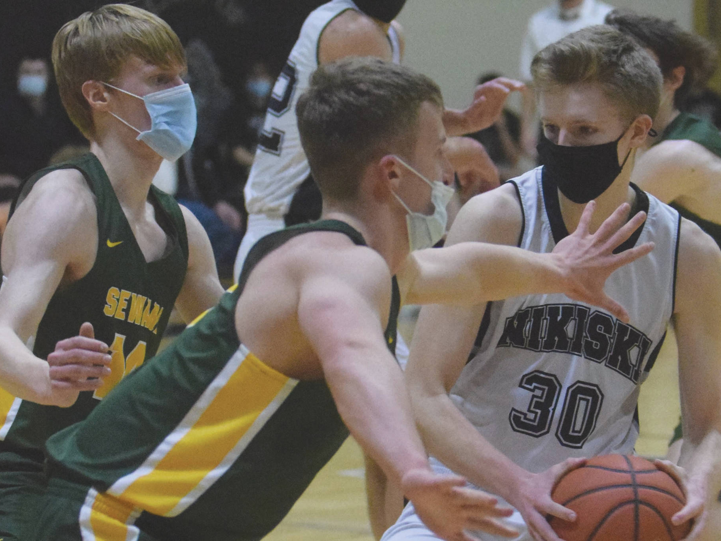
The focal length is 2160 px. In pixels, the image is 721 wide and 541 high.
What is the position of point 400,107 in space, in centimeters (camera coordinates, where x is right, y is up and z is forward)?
(8, 33, 443)

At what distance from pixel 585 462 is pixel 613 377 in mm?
777

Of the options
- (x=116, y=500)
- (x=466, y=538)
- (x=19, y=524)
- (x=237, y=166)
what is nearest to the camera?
(x=466, y=538)

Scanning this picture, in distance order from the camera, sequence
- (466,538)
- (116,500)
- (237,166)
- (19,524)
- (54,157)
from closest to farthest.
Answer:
1. (466,538)
2. (116,500)
3. (19,524)
4. (54,157)
5. (237,166)

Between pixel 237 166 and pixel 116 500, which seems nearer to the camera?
pixel 116 500

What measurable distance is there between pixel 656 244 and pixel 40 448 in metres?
1.75

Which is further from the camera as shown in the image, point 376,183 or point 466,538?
point 376,183

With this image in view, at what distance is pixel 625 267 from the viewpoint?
587 centimetres

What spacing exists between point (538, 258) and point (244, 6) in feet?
62.8

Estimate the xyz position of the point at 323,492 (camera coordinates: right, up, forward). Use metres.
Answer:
(-0.18, -1.06, 10.31)

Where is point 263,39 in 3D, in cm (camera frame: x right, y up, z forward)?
(-109, 259, 2420)

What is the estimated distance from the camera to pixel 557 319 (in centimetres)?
587

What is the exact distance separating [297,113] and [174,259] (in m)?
1.62

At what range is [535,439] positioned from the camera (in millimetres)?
5865

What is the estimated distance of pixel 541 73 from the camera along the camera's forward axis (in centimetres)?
591

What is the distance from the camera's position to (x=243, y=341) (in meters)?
4.26

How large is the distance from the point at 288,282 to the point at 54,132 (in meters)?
16.9

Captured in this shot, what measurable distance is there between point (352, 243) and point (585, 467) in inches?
48.4

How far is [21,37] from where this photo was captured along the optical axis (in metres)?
21.6

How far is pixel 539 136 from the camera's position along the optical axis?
6.32 m

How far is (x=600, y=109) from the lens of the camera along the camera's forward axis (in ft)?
19.1

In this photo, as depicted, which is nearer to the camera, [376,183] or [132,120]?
[376,183]

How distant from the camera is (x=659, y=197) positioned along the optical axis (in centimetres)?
796
